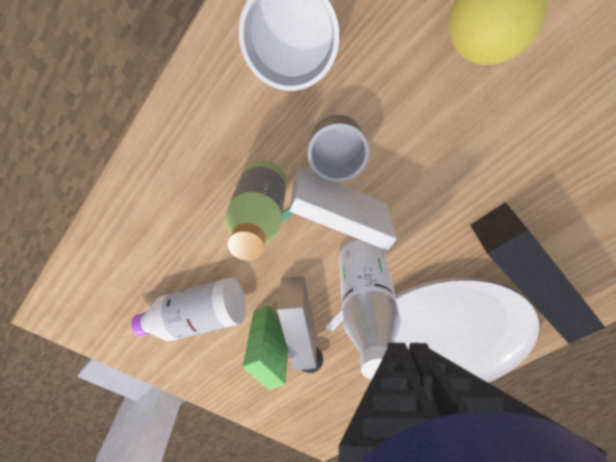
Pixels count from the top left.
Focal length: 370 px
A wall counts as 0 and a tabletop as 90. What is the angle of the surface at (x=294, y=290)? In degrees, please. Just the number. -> 0
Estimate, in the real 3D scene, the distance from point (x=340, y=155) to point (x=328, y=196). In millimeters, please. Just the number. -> 47
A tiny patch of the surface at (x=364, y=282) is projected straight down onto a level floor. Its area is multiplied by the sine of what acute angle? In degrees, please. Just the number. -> 0
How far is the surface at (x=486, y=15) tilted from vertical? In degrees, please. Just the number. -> 56
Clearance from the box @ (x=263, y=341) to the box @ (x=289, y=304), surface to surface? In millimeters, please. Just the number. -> 4
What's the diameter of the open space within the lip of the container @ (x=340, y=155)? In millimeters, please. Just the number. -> 51
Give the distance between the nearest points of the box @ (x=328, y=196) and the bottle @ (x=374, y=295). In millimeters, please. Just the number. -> 27
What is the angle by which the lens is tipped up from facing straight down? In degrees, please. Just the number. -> 35
